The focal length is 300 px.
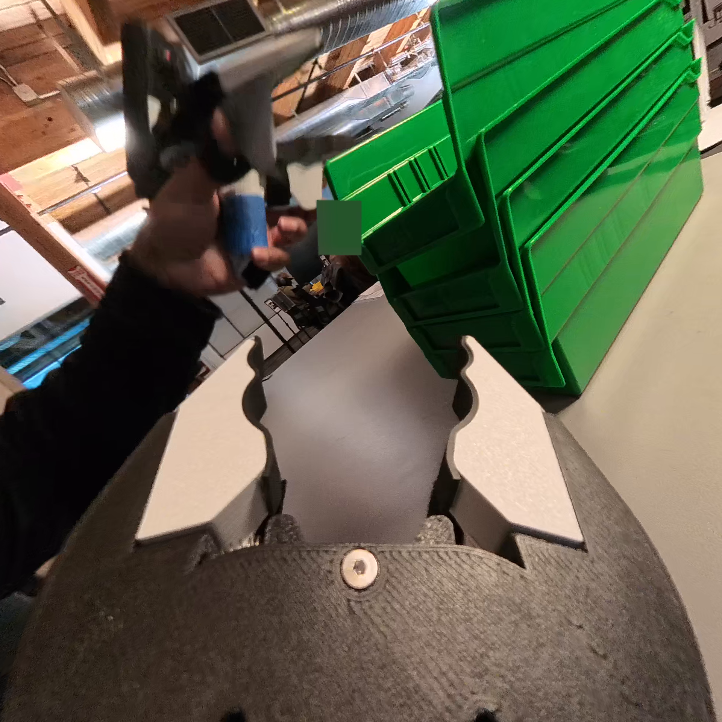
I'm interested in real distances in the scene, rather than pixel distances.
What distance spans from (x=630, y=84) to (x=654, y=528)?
248 millimetres

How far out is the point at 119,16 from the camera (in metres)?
2.318

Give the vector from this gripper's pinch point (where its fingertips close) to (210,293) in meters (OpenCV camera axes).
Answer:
(-0.130, -0.044, 0.112)

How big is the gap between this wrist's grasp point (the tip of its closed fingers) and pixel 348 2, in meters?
4.147

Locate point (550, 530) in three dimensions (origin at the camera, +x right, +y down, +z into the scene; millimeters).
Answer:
(38, 34, 61)

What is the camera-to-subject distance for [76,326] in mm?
3979

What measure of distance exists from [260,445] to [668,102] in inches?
13.55

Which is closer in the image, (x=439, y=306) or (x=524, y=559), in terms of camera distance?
(x=524, y=559)

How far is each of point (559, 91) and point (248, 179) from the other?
211mm

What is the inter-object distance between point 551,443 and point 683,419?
0.115 m

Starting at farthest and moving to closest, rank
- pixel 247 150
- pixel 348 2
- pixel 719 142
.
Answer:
pixel 348 2, pixel 719 142, pixel 247 150

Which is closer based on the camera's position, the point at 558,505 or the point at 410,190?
the point at 558,505

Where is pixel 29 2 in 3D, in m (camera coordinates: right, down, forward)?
(-2.187, -2.364, 1.999)

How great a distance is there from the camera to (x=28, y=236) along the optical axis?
7.613 feet

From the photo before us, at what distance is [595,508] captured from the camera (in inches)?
2.55

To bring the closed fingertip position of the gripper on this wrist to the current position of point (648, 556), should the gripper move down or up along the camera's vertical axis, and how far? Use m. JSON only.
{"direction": "down", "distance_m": 0.052}

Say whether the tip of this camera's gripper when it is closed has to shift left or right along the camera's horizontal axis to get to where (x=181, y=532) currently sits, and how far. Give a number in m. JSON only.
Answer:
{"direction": "left", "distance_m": 0.033}

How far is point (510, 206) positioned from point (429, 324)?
9.0 cm

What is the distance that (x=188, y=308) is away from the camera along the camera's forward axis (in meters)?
0.261

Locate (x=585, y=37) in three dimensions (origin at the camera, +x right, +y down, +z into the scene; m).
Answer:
(0.119, -0.171, 0.160)

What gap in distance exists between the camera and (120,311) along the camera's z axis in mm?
241

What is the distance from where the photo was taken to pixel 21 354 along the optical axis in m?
3.680

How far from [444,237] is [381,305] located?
548mm

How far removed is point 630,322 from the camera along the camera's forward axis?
205mm

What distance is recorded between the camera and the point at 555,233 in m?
0.154

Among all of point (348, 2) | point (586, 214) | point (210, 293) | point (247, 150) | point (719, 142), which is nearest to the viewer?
point (586, 214)

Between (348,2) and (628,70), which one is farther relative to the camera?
(348,2)
